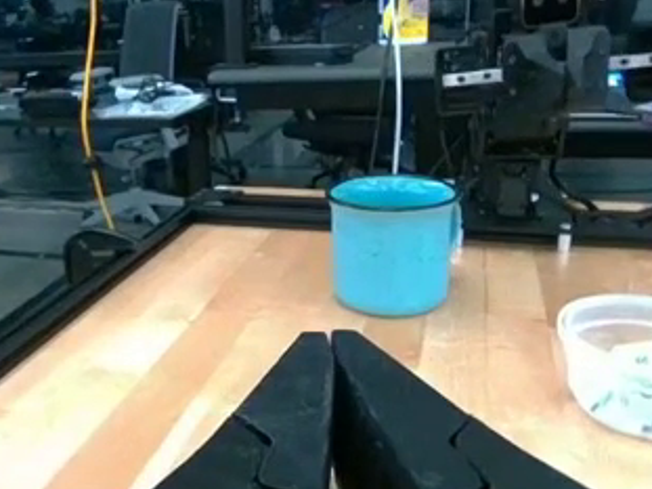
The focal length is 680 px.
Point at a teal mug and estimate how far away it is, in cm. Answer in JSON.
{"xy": [395, 244], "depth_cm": 53.5}
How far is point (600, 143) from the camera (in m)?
1.013
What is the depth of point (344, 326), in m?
0.552
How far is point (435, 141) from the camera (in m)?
1.047
